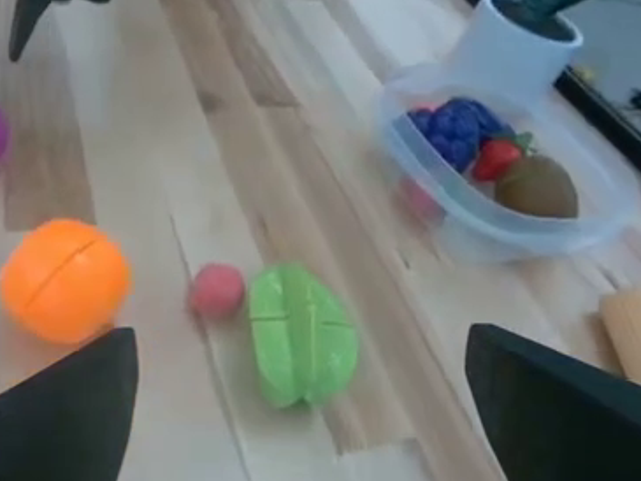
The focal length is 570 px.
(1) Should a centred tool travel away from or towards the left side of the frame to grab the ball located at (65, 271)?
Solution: towards
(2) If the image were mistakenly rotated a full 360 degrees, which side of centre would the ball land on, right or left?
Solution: left
